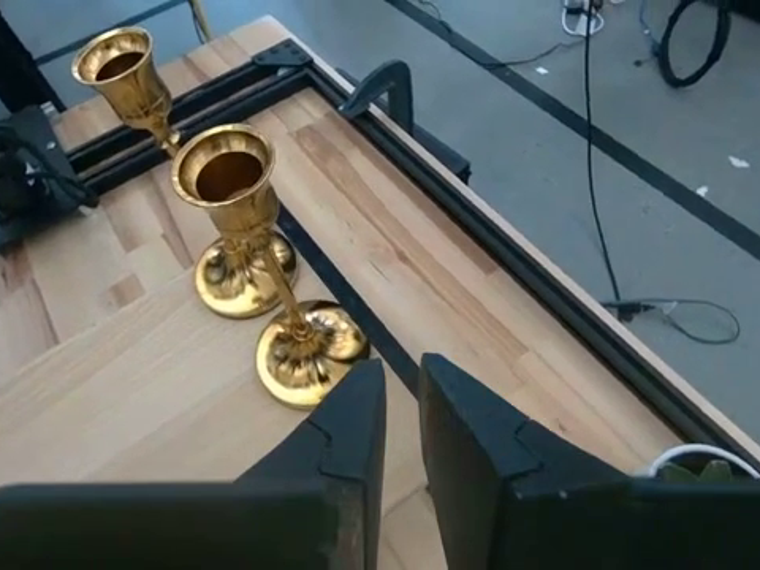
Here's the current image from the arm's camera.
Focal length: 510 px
Input: Do the gripper's fingertips sit more than 30 cm away from the gold candle stick holder seen at (312, 342), measured in a straight line? Answer yes or no.
Output: No
Input: Is a 20 cm forward movement of the gripper going to overshoot the brass candle stick holder seen at (111, 65) with the fingertips? Answer yes or no.
Output: Yes
Input: Please indicate whether the brass candle stick holder seen at (111, 65) is to the left or right of the robot's gripper in the image.
Output: left
Input: Down or up — which way should the gripper shift in the frame to approach the brass candle stick holder seen at (111, 65)?
Output: up
